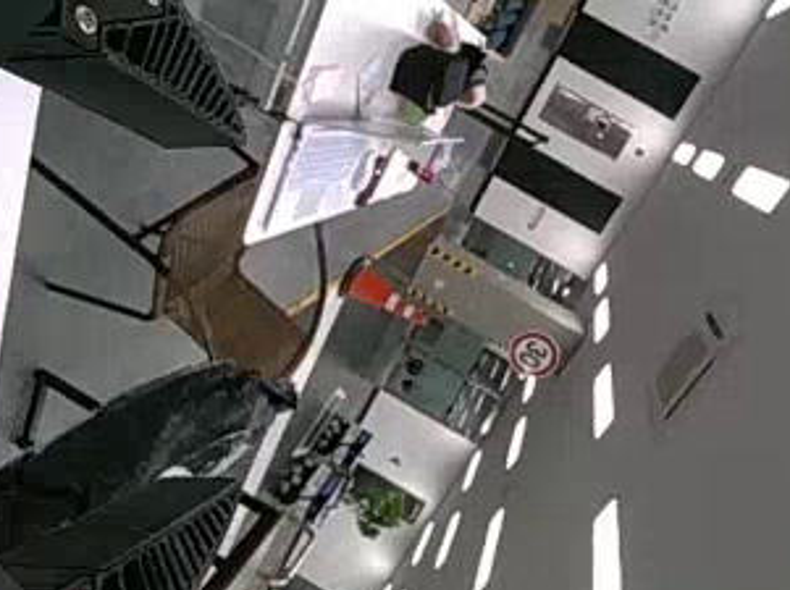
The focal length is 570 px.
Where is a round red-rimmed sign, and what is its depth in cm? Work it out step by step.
Position in the image: (534, 355)
Endpoints: (510, 354), (560, 354)
Apparent size = 560 - 510 = 50 px
True size ≈ 45.6 cm
Depth = focal length × true size / apparent size = 570 × 45.6 / 50 = 519.8 cm
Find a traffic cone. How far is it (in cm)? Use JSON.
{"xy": [384, 289], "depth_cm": 499.6}
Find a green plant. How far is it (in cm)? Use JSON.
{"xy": [381, 507], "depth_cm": 956.1}
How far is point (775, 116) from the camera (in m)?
5.21
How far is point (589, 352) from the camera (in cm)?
708.4
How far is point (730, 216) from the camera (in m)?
4.93
